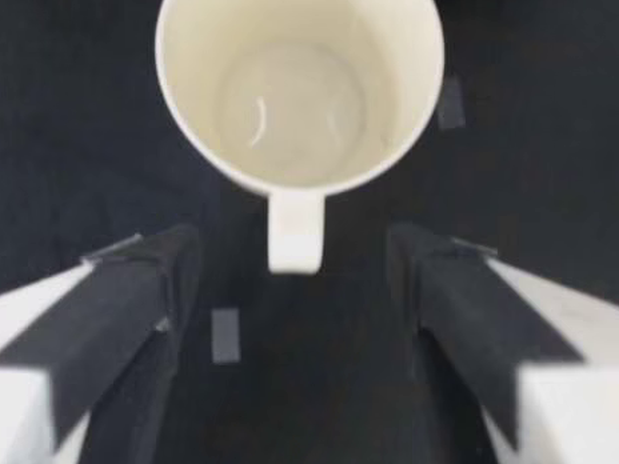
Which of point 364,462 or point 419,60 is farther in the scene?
point 364,462

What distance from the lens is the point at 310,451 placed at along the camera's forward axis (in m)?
0.307

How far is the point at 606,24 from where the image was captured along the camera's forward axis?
12.87 inches

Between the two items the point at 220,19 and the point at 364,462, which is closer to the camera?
the point at 220,19

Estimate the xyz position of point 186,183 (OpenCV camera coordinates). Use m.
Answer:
(-0.045, -0.018, 0.312)

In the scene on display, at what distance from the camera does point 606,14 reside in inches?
12.88

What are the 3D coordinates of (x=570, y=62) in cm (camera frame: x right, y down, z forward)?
(9.8, -6.4, 32.5)

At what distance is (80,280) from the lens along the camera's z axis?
95 millimetres

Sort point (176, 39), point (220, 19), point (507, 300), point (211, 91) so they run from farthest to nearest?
point (211, 91)
point (220, 19)
point (176, 39)
point (507, 300)

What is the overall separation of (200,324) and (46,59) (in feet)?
0.373

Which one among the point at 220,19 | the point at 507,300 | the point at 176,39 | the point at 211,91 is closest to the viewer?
the point at 507,300

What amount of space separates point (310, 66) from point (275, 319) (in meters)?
0.095

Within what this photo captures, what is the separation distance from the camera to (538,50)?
32.4cm

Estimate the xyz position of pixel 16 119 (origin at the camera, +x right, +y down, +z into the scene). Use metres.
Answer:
(-0.108, -0.042, 0.310)

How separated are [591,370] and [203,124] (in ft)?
0.748

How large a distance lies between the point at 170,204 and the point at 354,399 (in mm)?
98

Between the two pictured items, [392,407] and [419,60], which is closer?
[419,60]

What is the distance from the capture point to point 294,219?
236 mm

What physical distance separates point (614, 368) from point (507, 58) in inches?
10.69

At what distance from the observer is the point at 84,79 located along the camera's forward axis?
1.025 feet

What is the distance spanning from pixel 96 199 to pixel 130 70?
50 millimetres

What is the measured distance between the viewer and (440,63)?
0.762 ft

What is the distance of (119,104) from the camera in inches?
12.31
